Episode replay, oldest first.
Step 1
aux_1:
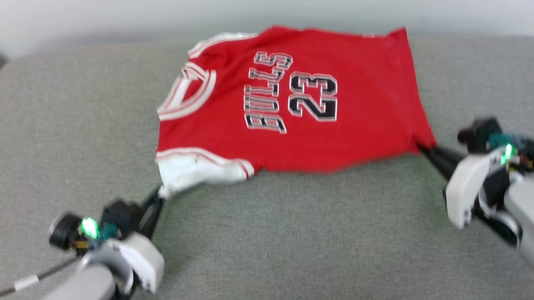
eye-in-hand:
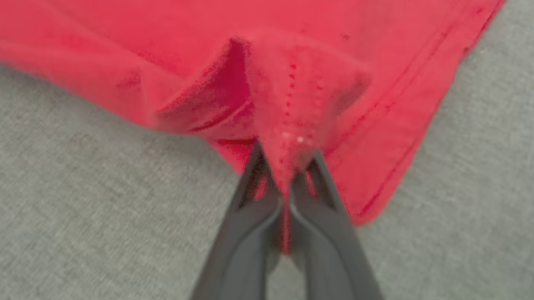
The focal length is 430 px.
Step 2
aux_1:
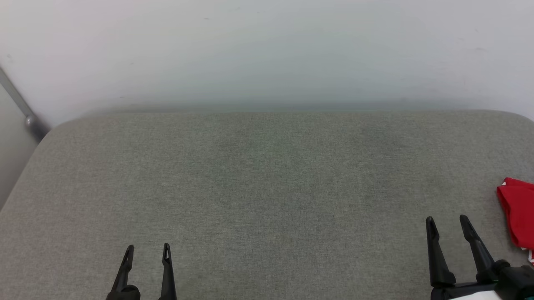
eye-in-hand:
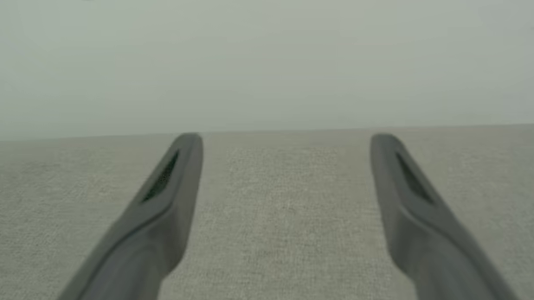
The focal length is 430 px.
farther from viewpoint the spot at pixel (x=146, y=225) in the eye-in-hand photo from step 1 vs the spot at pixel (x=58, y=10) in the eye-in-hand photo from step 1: The spot at pixel (x=58, y=10) in the eye-in-hand photo from step 1
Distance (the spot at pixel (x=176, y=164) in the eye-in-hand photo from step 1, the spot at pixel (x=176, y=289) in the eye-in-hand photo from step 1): 4.4 cm
